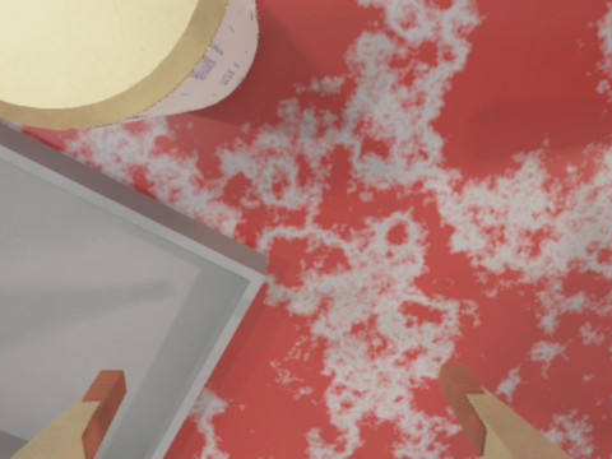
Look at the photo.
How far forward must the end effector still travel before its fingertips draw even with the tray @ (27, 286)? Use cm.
around 9.1 centimetres
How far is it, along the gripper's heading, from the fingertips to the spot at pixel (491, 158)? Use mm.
around 96 millimetres
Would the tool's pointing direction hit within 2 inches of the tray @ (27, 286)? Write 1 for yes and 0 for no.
0
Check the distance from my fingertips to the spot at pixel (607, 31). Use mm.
around 196 millimetres
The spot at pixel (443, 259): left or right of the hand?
right
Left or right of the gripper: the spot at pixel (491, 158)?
right
